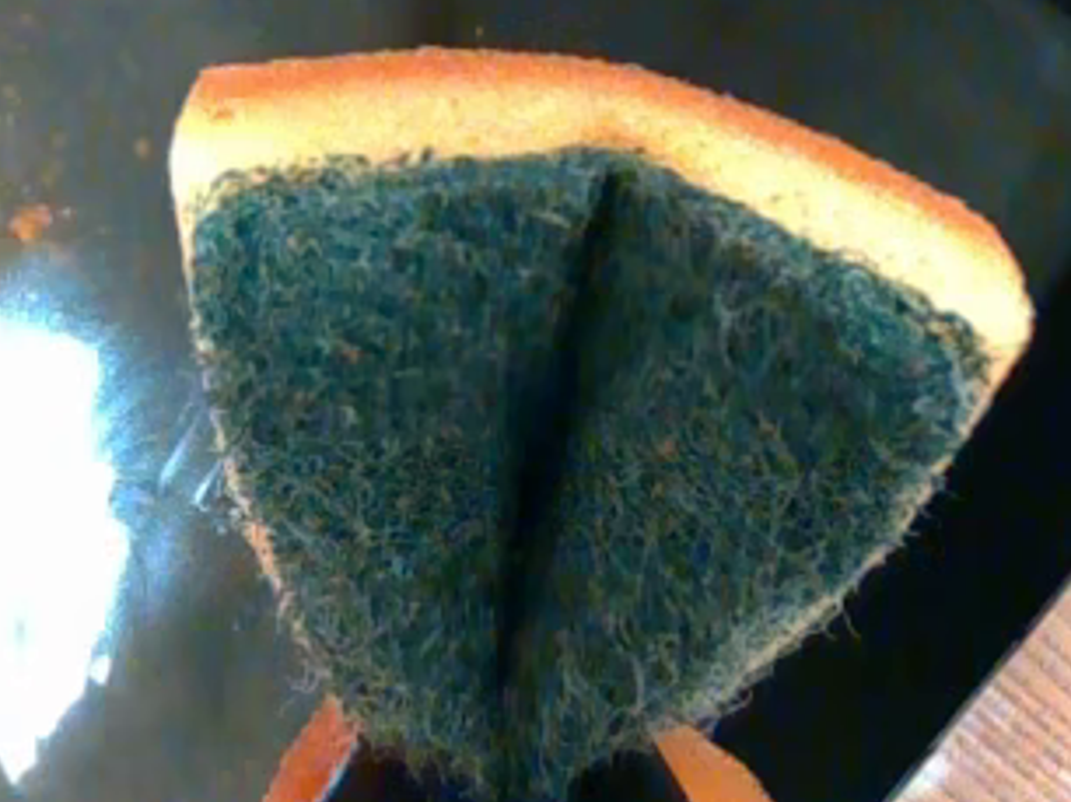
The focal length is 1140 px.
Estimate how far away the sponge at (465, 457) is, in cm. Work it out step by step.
Physical size ≈ 4.5 cm
Edges: (330, 686), (687, 84)
Size in the image = √((687 - 330)² + (686 - 84)²) = 700 px
Depth = focal length · physical size / size in the image = 1140 · 4.5 / 700 = 7.3 cm
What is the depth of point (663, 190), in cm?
7.0
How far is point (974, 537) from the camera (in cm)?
17.4
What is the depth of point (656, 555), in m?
0.073
